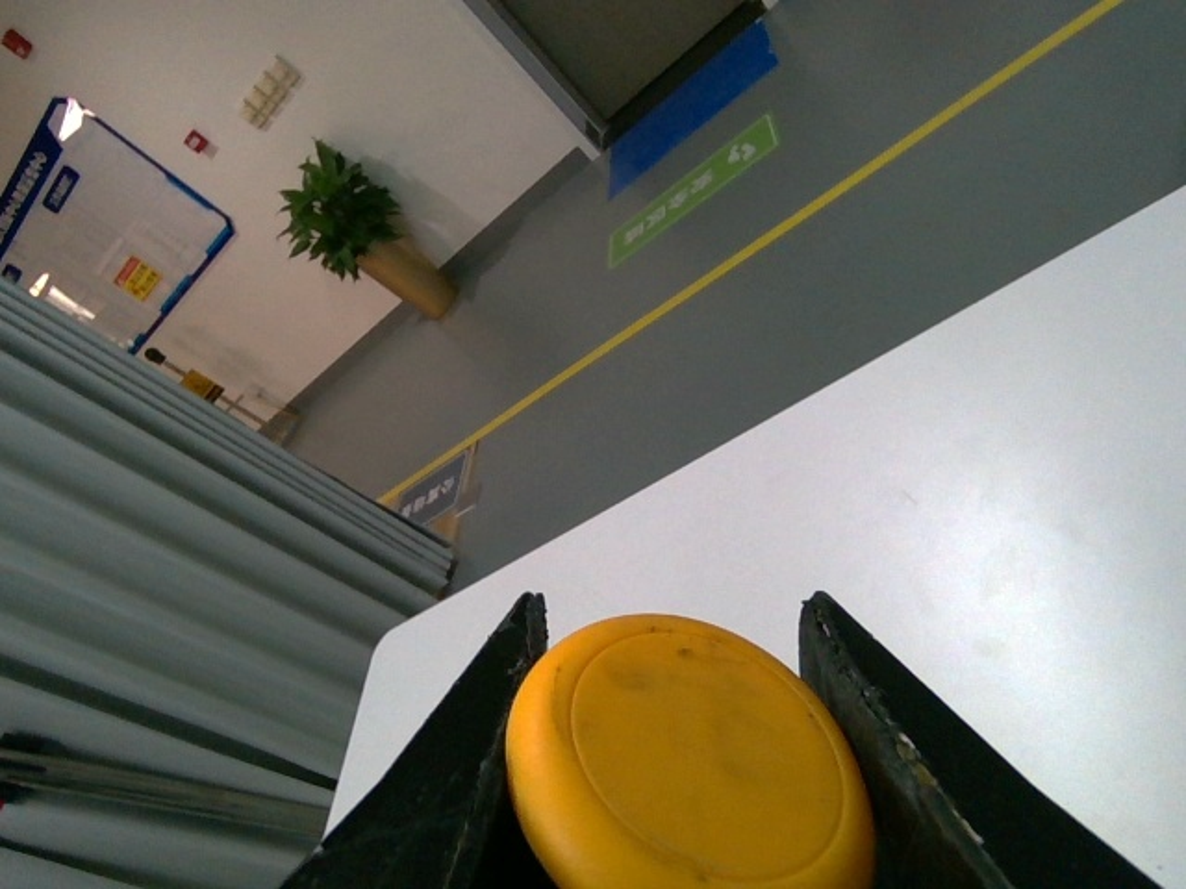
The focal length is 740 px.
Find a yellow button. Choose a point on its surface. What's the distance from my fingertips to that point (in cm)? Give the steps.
Where the fingertips would meet: pixel (652, 618), depth ≈ 10.0 cm
Yellow button: pixel (677, 760), depth ≈ 7.1 cm
Ahead = object depth − fingertip depth = 7.1 − 10.0 = -2.9 cm
Right of the fingertips ≈ 0.0 cm
Down from the fingertips ≈ 0.7 cm
Distance = √(ahead² + right² + down²) = √((-2.9)² + 0.0² + 0.7²) = 3.0 cm
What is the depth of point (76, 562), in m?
1.584
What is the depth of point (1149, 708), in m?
0.308
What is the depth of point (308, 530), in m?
2.005
